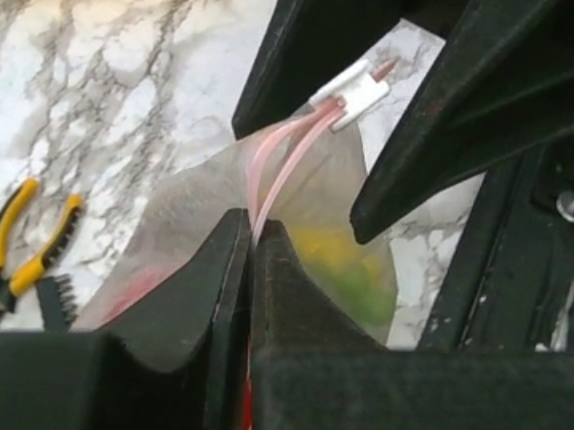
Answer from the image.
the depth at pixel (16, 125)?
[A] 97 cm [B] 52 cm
B

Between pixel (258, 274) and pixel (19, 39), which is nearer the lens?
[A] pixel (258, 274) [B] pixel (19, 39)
A

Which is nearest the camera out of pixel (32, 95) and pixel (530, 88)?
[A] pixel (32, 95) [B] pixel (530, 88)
B

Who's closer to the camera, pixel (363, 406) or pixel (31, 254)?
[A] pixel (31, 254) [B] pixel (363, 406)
B

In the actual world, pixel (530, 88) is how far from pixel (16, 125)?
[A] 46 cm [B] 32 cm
A

